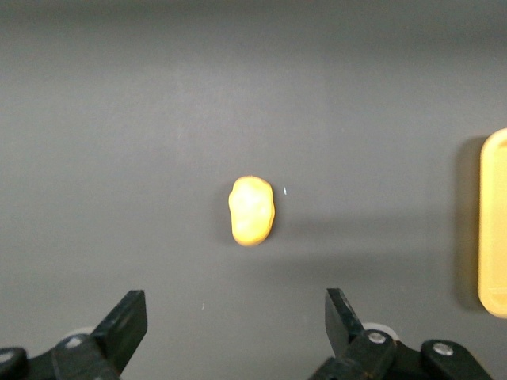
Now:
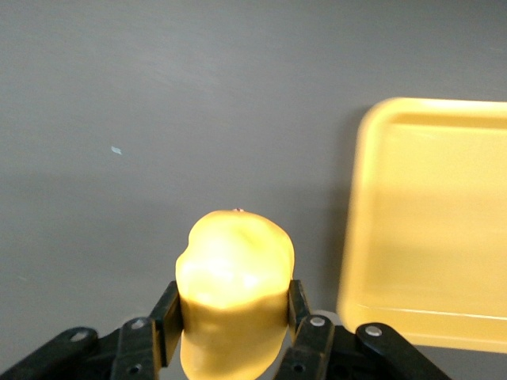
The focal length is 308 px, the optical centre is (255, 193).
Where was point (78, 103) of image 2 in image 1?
[253, 161]
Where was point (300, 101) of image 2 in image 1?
[423, 142]
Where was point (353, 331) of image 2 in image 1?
[490, 312]
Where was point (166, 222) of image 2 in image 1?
[326, 245]
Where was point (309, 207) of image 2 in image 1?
[437, 219]
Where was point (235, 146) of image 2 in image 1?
[377, 179]
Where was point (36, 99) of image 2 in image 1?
[220, 161]
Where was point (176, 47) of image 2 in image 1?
[328, 113]
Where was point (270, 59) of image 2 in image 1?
[398, 115]
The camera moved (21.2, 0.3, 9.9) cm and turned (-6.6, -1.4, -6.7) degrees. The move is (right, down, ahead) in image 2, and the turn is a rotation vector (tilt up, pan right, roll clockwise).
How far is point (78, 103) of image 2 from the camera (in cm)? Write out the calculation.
In image 1: (253, 161)
Lens distortion: small
Without the rotation = (253, 161) rotated by (6.6, 1.4, 6.7) degrees = (266, 125)
Disparity in x = 266 − 78 = 188 px
Pixels from centre = 266 − 255 = 11 px
Depth = (focal length × move right − pixels from centre × move ahead) / disparity = (308 × 21.2 − 11 × 9.9) / 188 = (6529.6 − 108.9) / 188 = 6420.7 / 188 = 34.2 cm
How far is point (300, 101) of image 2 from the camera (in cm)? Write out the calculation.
In image 1: (423, 142)
Lens distortion: small
Without the rotation = (423, 142) rotated by (6.6, 1.4, 6.7) degrees = (444, 125)
Disparity in x = 444 − 300 = 144 px
Pixels from centre = 444 − 255 = 189 px
Depth = (focal length × move right − pixels from centre × move ahead) / disparity = (308 × 21.2 − 189 × 9.9) / 144 = (6529.6 − 1871.1) / 144 = 4658.5 / 144 = 32.4 cm
